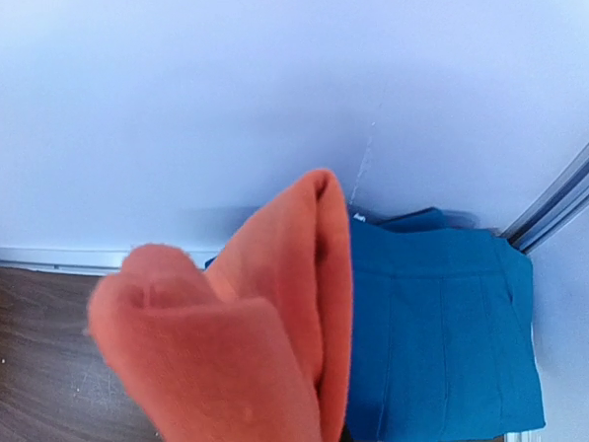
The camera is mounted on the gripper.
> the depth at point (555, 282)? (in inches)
10.9 inches
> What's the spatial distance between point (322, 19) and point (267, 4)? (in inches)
1.0 inches
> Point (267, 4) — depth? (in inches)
5.1 inches
